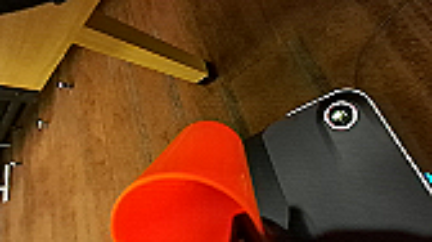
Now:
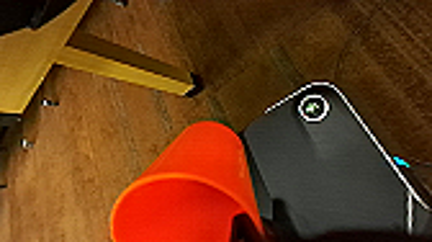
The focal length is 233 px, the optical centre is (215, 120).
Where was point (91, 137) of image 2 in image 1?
[103, 121]
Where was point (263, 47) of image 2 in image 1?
[281, 37]
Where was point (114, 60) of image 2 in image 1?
[130, 44]
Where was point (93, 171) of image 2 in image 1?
[104, 154]
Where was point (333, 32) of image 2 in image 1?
[356, 24]
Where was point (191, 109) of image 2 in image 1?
[204, 98]
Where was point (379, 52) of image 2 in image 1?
[404, 47]
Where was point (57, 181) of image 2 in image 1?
[70, 161]
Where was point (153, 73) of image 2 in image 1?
[166, 58]
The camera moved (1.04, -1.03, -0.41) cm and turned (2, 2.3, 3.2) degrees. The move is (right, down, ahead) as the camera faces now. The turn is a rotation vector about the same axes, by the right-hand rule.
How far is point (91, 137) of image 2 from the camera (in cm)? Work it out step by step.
Match in image 1: (103, 121)
Lens distortion: small
With the camera's turn undone = (103, 121) rotated by (-2, -2.3, -3.2) degrees = (92, 136)
Shift in x = 92 - 91 = 1 px, too small to triangulate
Depth by eye ≈ 161.2 cm
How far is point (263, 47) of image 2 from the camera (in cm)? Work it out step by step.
Match in image 1: (281, 37)
Lens distortion: small
With the camera's turn undone = (281, 37) rotated by (-2, -2.3, -3.2) degrees = (266, 44)
Shift in x = 266 - 263 = 3 px, too small to triangulate
Depth by eye ≈ 87.4 cm
